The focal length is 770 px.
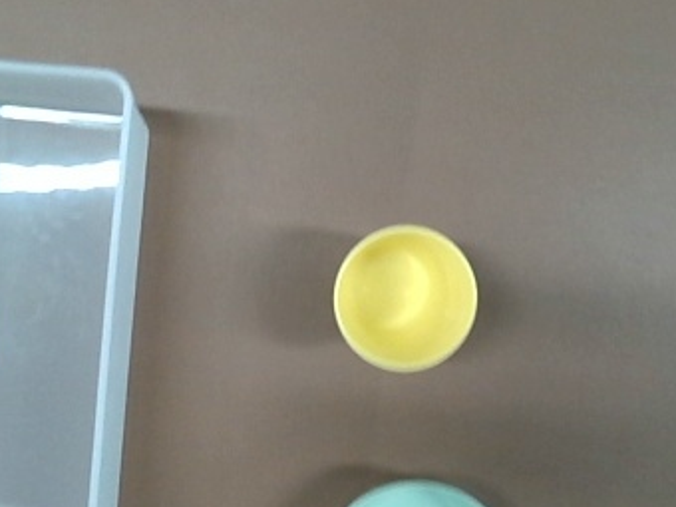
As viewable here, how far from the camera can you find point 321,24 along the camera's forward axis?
496 mm

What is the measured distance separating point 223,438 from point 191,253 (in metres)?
0.123

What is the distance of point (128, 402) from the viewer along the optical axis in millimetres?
493

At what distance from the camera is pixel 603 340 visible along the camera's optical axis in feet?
1.686

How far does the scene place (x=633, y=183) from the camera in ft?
1.681

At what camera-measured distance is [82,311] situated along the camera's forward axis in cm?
48.9

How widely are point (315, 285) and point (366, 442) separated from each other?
110mm

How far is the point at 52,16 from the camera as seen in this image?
0.484 m

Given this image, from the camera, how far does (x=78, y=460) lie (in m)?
0.491

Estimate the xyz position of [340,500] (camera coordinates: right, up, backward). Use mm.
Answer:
(2, -165, -505)

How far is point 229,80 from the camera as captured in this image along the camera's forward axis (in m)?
0.493

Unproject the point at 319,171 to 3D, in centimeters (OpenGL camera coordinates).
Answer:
(-1.3, 5.1, -49.9)

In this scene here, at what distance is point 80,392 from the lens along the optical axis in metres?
0.490

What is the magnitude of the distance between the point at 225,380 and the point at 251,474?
6.5cm

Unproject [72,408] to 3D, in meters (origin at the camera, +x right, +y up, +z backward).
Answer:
(-0.175, -0.102, -0.490)

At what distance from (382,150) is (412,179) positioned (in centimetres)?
2.7

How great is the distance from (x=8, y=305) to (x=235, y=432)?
0.170 metres

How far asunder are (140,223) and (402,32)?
0.205m
